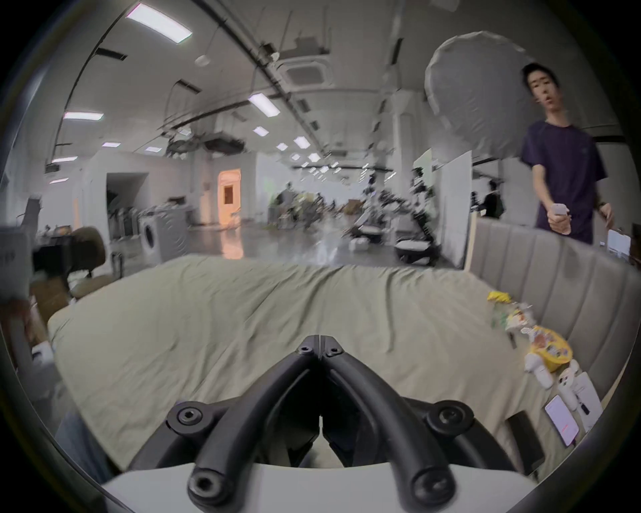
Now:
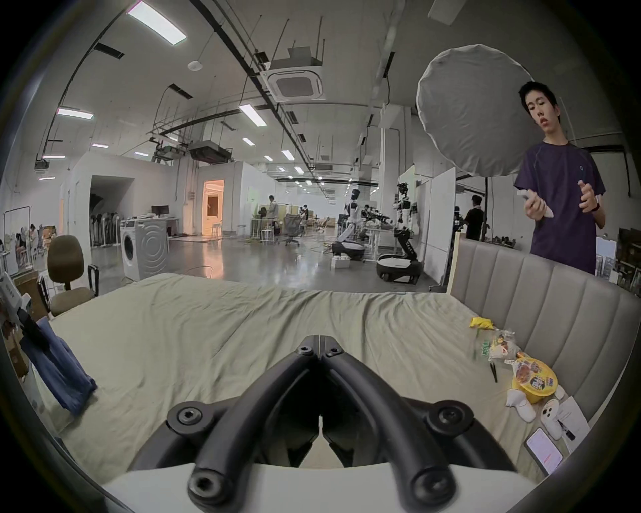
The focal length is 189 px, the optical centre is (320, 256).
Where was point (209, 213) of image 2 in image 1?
[226, 202]
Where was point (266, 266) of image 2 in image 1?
[285, 251]
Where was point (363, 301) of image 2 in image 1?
[386, 274]
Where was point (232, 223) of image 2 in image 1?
[250, 211]
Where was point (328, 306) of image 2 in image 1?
[352, 277]
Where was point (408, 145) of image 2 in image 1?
[422, 129]
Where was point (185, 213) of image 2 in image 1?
[202, 203]
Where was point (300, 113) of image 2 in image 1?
[312, 101]
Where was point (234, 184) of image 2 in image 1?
[249, 174]
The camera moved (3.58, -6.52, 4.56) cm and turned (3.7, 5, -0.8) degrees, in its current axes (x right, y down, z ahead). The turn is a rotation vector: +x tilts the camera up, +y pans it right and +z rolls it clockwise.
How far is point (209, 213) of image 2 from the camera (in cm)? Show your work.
Match in image 1: (226, 202)
Lens distortion: too large to triangulate
Depth by eye ~ 684.0 cm
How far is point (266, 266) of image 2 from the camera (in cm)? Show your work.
Match in image 1: (285, 251)
Lens distortion: small
Corrected for the turn = (285, 251) rotated by (-3.7, -5, 0.8) degrees = (268, 263)
Disparity in y = 263 - 266 = -3 px, too small to triangulate
Depth by eye ~ 341.6 cm
